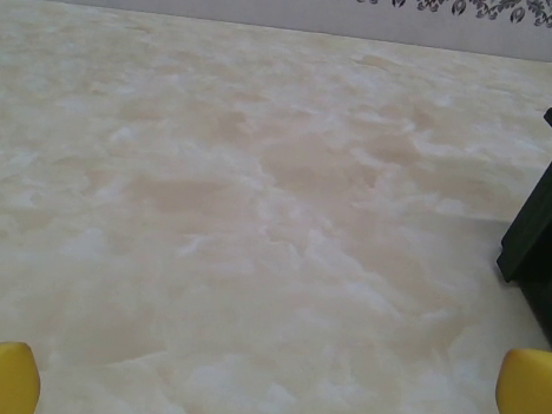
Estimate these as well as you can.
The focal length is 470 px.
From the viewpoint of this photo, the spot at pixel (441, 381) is 188 mm away.
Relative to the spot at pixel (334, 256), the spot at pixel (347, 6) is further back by 214 mm.
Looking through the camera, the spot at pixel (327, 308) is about 207 mm away.
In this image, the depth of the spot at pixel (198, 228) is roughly 234 mm.
